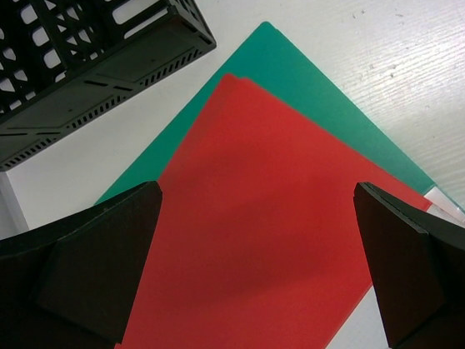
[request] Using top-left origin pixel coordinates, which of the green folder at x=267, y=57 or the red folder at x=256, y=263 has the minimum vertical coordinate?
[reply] the green folder
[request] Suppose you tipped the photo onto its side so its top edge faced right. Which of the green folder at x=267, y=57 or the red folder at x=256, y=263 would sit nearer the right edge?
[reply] the green folder
